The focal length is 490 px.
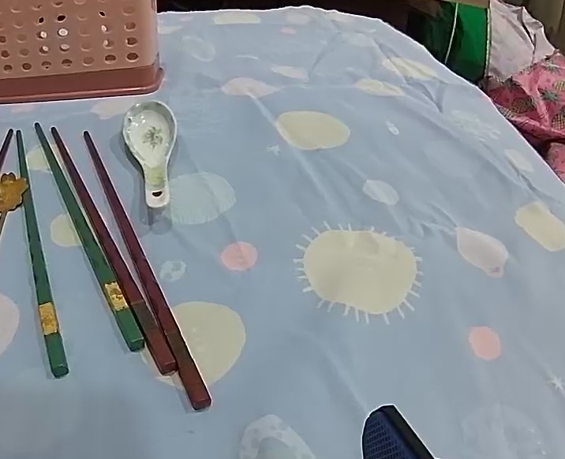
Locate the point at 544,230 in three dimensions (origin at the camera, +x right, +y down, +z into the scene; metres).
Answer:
(0.176, -0.004, 0.292)

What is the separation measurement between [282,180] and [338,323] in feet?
0.364

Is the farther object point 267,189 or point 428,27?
point 428,27

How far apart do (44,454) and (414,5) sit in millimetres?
980

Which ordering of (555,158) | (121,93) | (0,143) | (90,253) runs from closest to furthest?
(90,253)
(0,143)
(121,93)
(555,158)

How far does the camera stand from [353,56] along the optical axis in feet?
1.642

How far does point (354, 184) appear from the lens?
0.304 m

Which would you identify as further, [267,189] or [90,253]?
[267,189]

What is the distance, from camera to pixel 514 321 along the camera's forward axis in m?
0.233

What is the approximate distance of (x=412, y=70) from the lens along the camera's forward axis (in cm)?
48.2

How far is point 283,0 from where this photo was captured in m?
0.787

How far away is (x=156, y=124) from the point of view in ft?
1.072

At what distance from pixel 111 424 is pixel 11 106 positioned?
32.2cm

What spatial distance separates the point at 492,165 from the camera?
1.125ft

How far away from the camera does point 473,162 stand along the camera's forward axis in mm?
344

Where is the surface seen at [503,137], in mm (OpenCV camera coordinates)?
(197, -82, 395)

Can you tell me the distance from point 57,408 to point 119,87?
0.299 m

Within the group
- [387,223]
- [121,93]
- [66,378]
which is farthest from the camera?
[121,93]

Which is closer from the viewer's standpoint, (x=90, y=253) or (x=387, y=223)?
(x=90, y=253)

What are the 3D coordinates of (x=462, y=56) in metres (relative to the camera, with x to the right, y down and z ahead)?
(0.393, -0.364, 0.944)

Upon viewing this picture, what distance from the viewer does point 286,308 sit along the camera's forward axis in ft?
0.742

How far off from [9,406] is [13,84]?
315 millimetres

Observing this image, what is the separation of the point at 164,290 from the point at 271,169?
117mm
